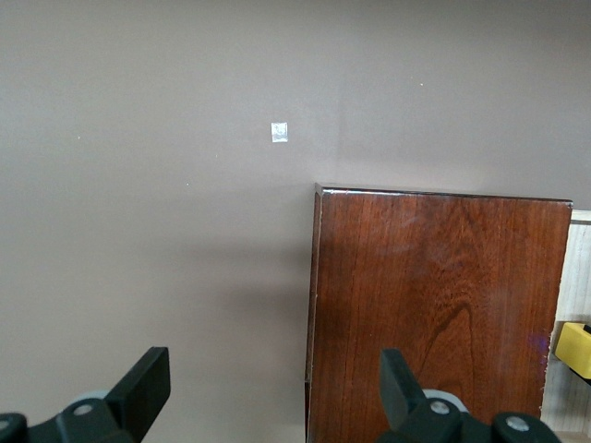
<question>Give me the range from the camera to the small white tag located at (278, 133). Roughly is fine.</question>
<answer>0.56 m</answer>
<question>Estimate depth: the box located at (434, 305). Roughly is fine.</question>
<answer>0.38 m</answer>
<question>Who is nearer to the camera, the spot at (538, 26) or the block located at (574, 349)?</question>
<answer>The block located at (574, 349)</answer>
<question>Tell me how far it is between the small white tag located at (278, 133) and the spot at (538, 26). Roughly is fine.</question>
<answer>0.42 m</answer>
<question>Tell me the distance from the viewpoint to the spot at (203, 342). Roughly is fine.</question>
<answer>0.60 m</answer>
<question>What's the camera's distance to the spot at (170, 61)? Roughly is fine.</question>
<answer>0.54 m</answer>
